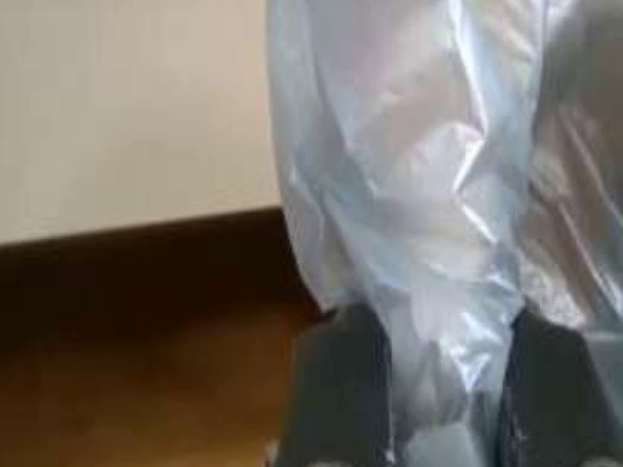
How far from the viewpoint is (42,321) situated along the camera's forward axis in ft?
2.051

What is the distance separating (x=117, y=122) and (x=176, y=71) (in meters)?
0.029

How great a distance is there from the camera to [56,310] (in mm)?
634

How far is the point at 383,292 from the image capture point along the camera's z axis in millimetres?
123

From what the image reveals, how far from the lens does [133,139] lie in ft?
1.068

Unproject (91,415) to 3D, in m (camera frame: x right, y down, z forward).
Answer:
(-0.162, 0.102, 0.562)

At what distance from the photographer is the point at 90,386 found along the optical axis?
0.581 meters

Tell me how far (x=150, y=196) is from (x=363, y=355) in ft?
0.774

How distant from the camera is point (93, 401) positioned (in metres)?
0.571

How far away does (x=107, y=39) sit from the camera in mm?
304

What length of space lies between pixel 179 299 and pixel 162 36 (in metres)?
0.360

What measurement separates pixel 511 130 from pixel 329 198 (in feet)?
0.107

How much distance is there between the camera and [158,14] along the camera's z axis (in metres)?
0.305

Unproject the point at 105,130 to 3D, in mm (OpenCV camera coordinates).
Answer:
(-85, -32, 321)

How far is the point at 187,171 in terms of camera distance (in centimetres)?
33.8

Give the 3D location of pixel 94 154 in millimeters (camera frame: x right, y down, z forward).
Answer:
(-90, -24, 324)

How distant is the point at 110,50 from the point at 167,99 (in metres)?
0.028

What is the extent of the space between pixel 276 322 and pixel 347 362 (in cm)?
52.2
